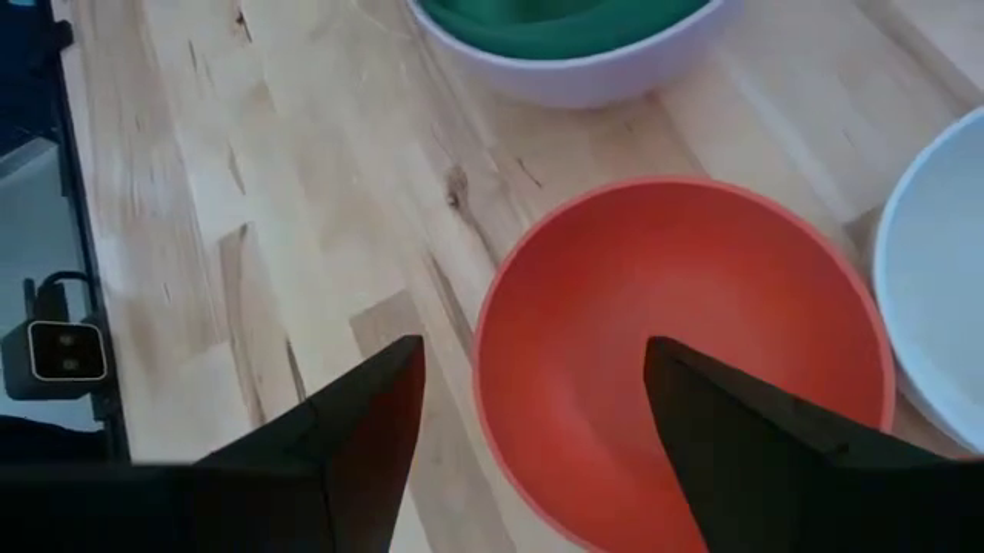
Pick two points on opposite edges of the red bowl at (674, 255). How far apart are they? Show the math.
True size ≈ 15.0 cm
Edge pixels: (500, 464), (833, 248)
Size in pixels = sqrt((833 - 500)^2 + (464 - 248)^2) = 397 px
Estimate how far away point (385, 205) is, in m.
0.328
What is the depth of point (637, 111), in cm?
29.1
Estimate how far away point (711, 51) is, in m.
0.285
